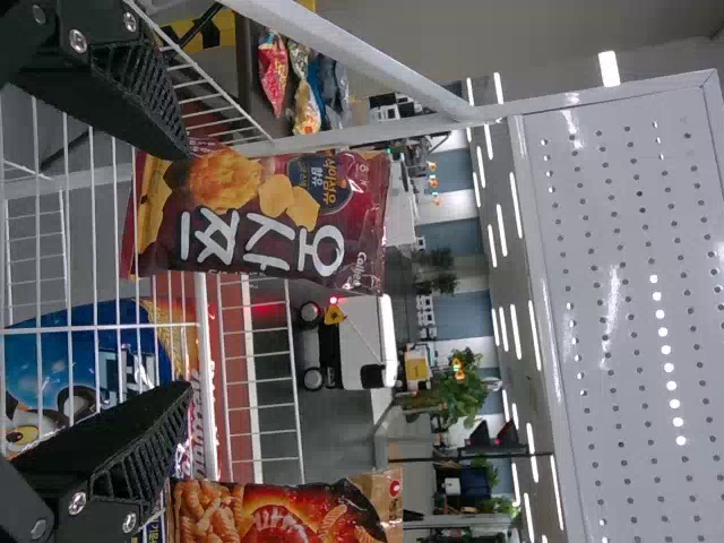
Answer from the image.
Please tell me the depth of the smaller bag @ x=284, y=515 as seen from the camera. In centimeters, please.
Approximately 37.6 cm.
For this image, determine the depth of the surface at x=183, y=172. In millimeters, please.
About 398 mm.
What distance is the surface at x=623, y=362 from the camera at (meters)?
Around 0.393 m.
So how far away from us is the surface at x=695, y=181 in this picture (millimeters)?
The surface at x=695, y=181 sits about 404 mm away.
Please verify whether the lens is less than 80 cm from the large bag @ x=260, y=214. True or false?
true
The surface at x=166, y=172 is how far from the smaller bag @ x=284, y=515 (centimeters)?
The distance is about 31.8 cm.
